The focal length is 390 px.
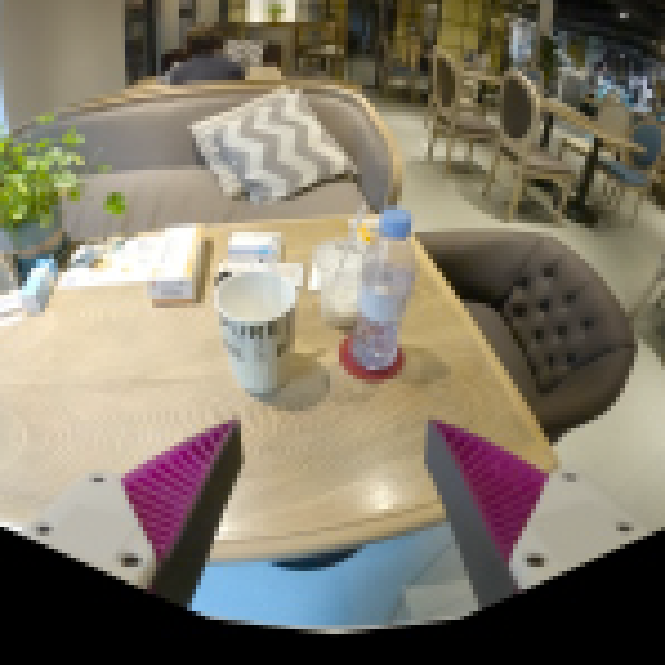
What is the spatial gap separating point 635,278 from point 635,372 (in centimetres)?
98.0

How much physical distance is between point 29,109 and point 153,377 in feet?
7.162

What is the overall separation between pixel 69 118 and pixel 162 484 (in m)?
1.828

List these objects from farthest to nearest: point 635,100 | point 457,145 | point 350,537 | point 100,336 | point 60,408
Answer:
1. point 635,100
2. point 457,145
3. point 100,336
4. point 60,408
5. point 350,537

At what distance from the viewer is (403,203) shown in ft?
8.054

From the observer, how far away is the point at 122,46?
2413 mm

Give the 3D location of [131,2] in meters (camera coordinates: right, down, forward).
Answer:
(-2.062, -3.167, 2.367)

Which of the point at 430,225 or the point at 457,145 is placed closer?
the point at 430,225

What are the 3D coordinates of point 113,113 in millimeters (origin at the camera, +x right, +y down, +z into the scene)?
(-935, -880, 1253)

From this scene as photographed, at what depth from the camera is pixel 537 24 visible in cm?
417.2

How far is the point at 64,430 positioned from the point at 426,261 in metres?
0.665

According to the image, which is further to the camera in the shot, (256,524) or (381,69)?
(381,69)

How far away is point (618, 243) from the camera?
7.626 ft

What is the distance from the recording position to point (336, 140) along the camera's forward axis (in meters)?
1.381

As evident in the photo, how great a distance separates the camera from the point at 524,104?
185.1cm

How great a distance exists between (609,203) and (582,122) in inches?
45.54

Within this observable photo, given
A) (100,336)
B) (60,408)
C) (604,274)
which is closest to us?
(60,408)

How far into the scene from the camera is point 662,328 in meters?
1.668

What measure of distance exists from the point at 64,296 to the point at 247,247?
354 millimetres

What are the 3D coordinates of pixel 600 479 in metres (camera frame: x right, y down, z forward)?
(0.962, 0.582, 1.090)

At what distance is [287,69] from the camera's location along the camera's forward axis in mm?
4001

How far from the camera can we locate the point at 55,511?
0.241 feet

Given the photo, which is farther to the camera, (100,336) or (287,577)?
(287,577)
